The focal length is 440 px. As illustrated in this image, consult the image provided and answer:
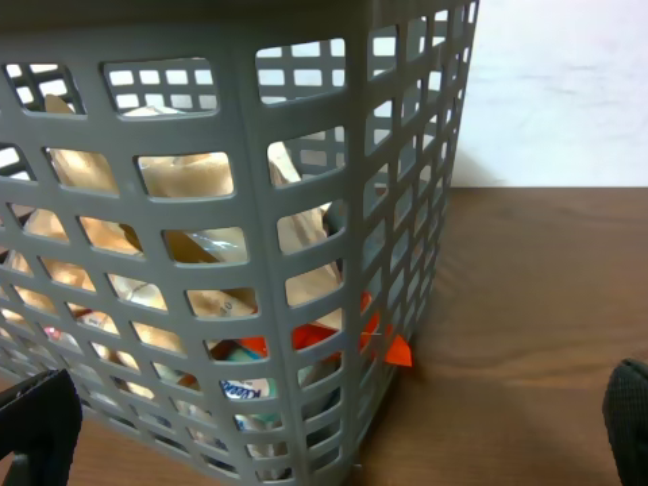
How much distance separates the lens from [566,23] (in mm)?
474

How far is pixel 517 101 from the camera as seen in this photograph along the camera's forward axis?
1.736 feet

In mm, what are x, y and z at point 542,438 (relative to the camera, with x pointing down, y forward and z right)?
(122, 265, 136)

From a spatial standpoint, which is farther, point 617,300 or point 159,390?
point 617,300

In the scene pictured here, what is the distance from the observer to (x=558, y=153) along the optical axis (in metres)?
0.552

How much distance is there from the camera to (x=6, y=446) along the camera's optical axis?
7.6 centimetres

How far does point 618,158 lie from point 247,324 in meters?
0.581

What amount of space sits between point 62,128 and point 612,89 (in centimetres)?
58.2

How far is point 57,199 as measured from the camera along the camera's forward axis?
0.449ft

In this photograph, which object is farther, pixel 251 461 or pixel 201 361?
pixel 251 461

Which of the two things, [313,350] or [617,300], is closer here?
[313,350]

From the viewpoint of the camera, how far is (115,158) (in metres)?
0.115

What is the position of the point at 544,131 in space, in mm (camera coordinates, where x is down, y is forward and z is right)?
(-142, 541, 281)

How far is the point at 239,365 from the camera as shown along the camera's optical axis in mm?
159

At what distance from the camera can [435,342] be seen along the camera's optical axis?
347 mm

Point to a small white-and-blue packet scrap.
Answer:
[238, 389]

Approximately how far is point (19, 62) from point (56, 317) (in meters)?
0.122

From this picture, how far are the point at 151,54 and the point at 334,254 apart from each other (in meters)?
0.075
